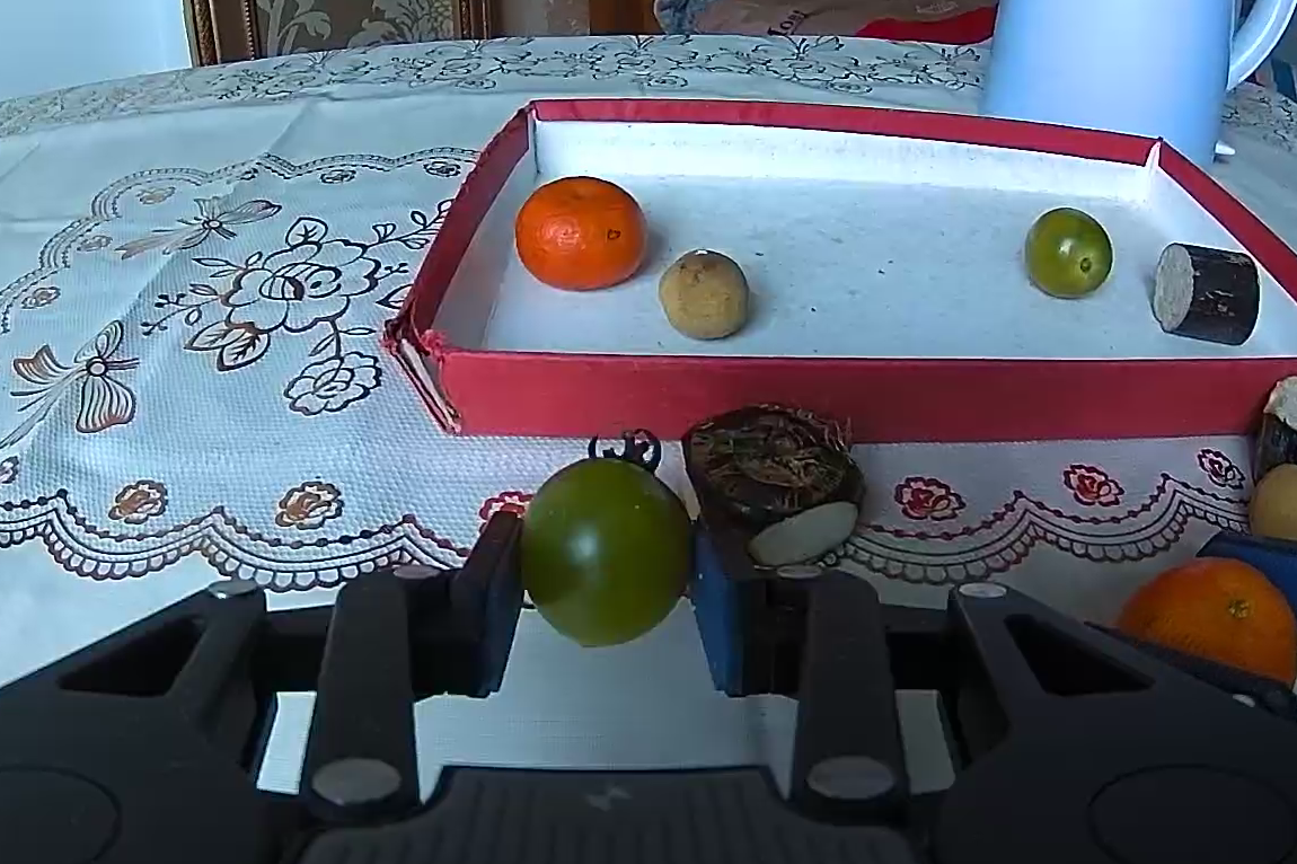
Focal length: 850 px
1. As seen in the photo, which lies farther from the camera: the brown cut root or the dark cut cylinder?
The dark cut cylinder.
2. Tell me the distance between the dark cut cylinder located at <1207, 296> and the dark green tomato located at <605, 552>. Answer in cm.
Approximately 24.6 cm.
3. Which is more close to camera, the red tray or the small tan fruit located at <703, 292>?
The red tray.
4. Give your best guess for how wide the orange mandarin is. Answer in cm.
Approximately 4.5 cm.
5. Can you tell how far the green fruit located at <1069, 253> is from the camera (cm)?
Approximately 27.1 cm.
